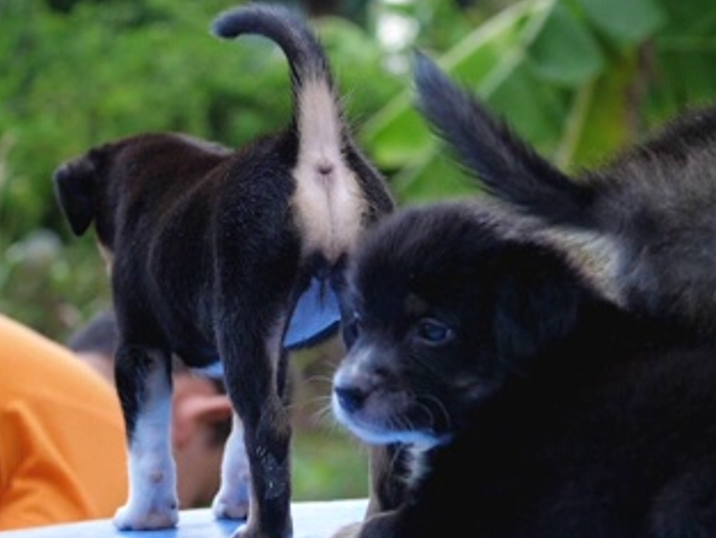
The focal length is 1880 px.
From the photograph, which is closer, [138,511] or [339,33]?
[138,511]

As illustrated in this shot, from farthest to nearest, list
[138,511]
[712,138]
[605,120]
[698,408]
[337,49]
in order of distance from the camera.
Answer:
[337,49]
[605,120]
[138,511]
[712,138]
[698,408]

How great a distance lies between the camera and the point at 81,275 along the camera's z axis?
12642mm

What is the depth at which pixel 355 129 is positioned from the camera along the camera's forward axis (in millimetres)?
3559

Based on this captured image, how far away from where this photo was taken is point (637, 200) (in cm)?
294

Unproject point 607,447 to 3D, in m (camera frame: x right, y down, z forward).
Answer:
(0.35, 0.25, 2.61)

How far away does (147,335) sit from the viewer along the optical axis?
141 inches

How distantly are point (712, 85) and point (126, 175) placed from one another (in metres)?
5.53

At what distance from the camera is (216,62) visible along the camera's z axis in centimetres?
1849

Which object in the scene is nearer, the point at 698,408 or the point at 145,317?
the point at 698,408

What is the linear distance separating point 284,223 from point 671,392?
0.80m

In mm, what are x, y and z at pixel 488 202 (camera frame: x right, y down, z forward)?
(206, -105, 2972)

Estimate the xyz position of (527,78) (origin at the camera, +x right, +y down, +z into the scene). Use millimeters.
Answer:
(755, -847, 8408)

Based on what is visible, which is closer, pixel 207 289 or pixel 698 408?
pixel 698 408

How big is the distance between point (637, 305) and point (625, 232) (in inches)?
4.5

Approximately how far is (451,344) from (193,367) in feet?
2.62

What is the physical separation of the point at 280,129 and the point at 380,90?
1413cm

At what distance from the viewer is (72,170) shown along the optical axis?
3.87 m

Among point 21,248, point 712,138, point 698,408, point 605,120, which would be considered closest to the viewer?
point 698,408

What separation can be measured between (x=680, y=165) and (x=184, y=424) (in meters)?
3.09

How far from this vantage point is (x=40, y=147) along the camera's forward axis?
15748 mm

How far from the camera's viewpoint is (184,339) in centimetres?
345

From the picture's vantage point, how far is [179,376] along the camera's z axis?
608 centimetres
